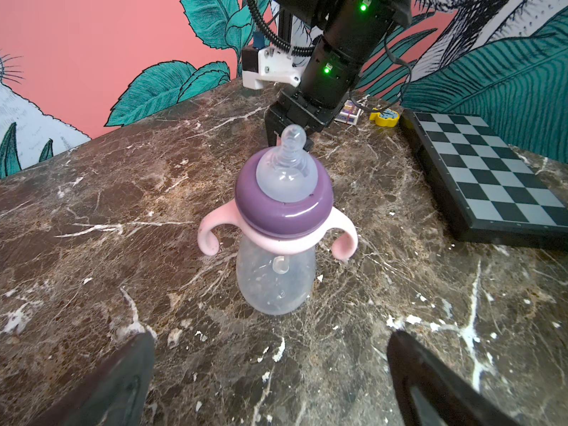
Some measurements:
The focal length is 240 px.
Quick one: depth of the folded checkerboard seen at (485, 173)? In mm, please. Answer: approximately 379 mm
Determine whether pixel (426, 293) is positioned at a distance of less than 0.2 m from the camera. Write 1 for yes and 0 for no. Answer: 0
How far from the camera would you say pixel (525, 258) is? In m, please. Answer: approximately 0.324 m
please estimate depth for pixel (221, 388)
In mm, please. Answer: approximately 208 mm
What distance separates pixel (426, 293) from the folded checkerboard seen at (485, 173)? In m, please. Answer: approximately 0.222 m
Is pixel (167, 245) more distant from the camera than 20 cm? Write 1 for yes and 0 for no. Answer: 1
